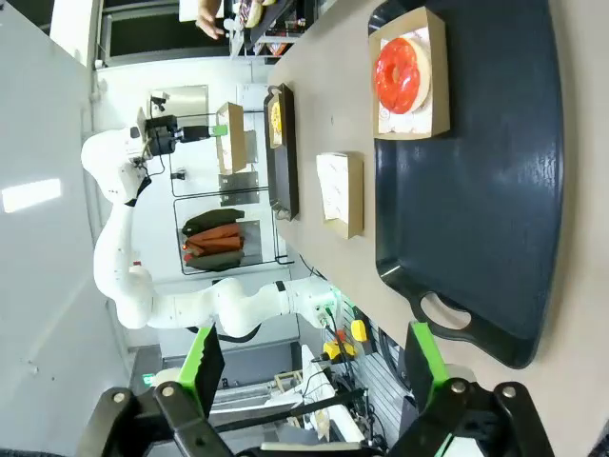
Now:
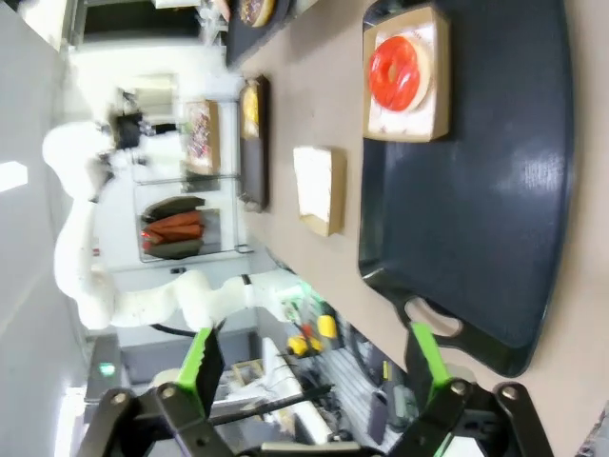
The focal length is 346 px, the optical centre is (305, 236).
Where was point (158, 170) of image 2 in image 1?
[197, 184]
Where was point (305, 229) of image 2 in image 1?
[330, 233]
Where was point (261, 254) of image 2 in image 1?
[298, 264]
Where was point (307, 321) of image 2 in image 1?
[342, 326]
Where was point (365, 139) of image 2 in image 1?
[376, 140]
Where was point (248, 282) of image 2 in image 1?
[283, 288]
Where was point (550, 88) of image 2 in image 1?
[538, 74]
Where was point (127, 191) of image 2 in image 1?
[167, 205]
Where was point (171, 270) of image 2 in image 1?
[212, 281]
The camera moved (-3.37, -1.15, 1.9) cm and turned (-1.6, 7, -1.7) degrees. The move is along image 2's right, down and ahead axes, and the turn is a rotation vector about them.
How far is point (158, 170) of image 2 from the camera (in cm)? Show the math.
In image 1: (197, 184)
Lens distortion: too large to triangulate
Estimated depth ≈ 381.2 cm
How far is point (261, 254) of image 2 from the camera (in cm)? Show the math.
In image 1: (298, 264)
Lens distortion: small
Corrected for the turn = (298, 264) rotated by (1.6, -7, 1.7) degrees = (255, 254)
Shift in x = 255 - 261 = -6 px, too small to triangulate
Estimated depth ≈ 405.4 cm
